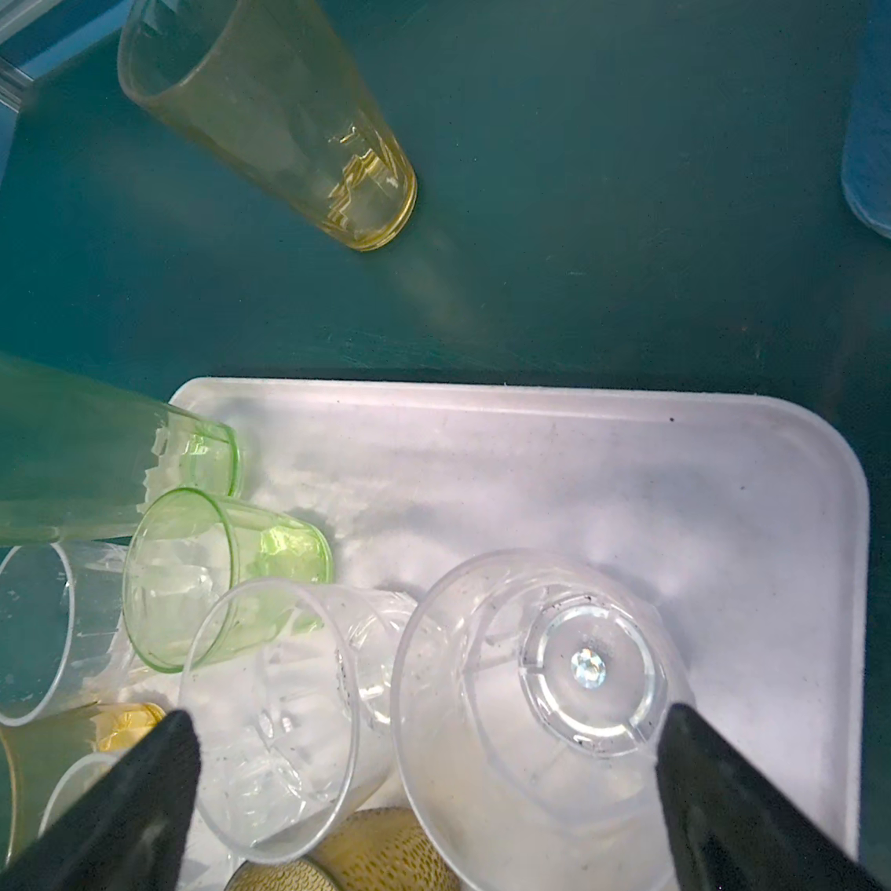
[request] How far do the arm's fingertips sit from the tray near column 639, row 489?
A) 16.0 cm
B) 7.6 cm
[reply] A
